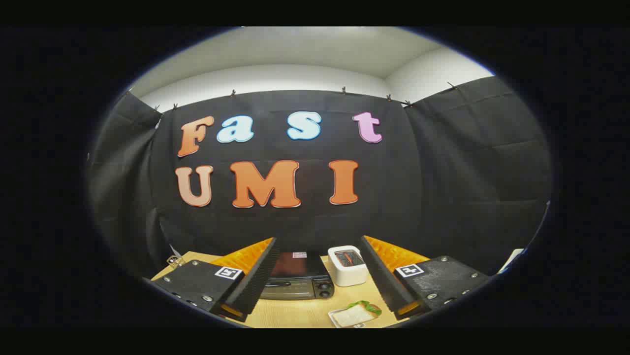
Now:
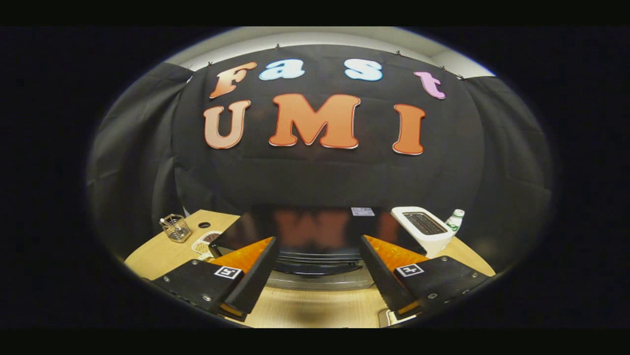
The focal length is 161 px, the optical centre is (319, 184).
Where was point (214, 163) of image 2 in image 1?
[192, 215]
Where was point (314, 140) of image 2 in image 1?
[266, 202]
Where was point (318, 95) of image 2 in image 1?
[265, 162]
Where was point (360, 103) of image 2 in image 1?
[299, 167]
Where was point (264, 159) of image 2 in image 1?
[231, 216]
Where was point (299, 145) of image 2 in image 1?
[255, 207]
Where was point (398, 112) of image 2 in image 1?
[332, 169]
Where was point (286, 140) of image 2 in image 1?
[245, 203]
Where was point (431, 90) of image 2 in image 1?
[367, 136]
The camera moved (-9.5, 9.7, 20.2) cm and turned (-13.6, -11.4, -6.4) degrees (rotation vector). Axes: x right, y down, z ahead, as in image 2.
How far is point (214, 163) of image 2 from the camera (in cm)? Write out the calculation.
Same point in image 1: (192, 215)
Lens distortion: too large to triangulate
Depth ≈ 75.7 cm
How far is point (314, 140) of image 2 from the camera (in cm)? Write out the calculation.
Same point in image 1: (266, 202)
Lens distortion: too large to triangulate
Depth ≈ 67.9 cm
